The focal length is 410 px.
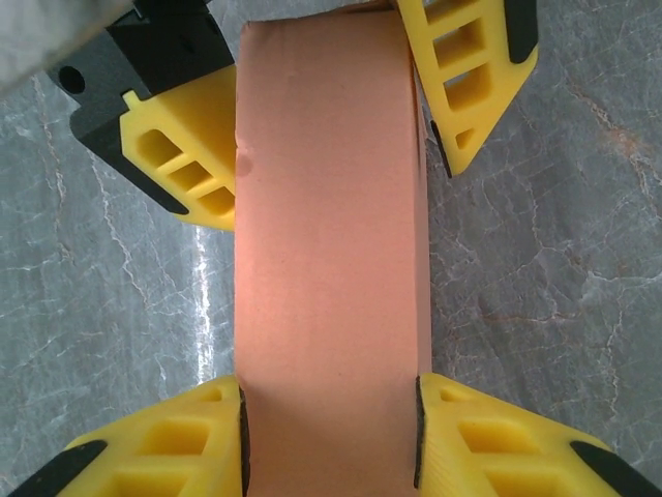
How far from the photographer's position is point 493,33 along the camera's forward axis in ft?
0.288

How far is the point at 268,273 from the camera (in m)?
0.092

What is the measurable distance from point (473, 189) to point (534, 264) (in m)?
0.045

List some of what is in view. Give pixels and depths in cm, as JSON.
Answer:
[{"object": "paper box", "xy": [326, 237], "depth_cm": 9.1}]

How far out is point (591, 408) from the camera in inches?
7.18

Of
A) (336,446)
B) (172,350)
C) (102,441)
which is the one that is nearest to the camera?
(102,441)

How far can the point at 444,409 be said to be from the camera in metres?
0.074

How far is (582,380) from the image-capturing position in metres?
0.183

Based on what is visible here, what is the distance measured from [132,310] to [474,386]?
0.591 ft

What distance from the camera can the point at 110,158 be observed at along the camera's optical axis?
107 millimetres

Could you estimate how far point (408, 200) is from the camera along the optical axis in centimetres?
9.1

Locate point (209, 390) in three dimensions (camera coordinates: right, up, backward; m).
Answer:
(-0.026, -0.030, -0.082)

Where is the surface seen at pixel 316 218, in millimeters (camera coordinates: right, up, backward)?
(-4, 6, -92)

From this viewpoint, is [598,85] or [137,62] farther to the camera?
[598,85]

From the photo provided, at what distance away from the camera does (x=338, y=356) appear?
8.9 centimetres

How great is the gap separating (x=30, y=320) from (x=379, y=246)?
0.758ft

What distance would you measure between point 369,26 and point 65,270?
21.6 cm

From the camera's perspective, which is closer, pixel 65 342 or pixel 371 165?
pixel 371 165
